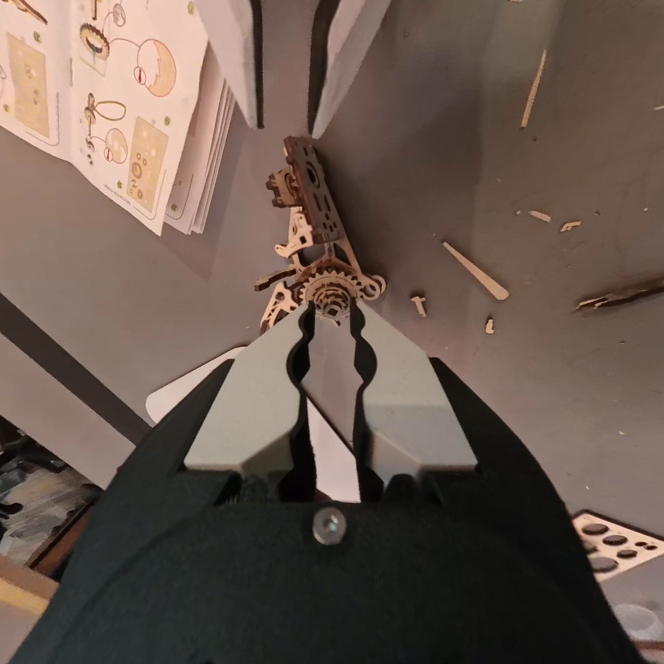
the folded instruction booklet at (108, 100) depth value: 144 millimetres
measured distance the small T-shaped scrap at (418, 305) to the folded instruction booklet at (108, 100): 204 millimetres
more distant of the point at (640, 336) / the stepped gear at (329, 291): The point at (640, 336)
